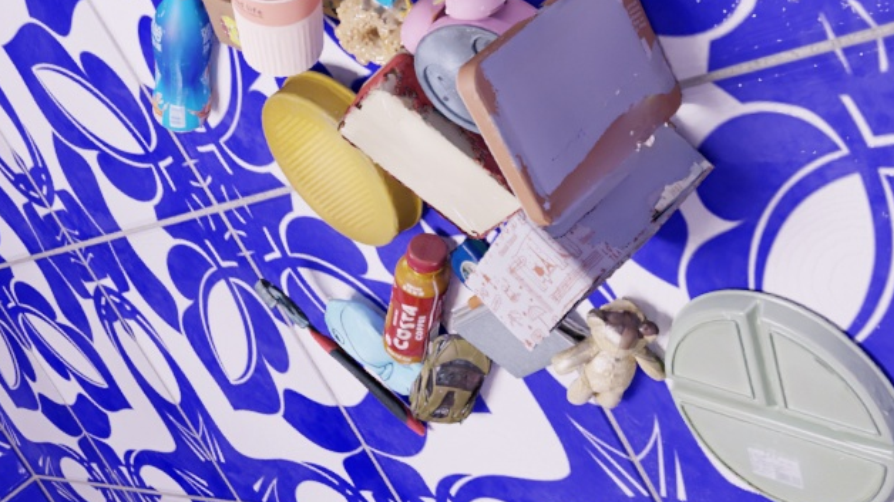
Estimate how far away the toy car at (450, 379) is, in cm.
138.4
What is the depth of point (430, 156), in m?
1.09
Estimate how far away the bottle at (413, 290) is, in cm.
135.5
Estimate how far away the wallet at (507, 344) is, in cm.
127.0
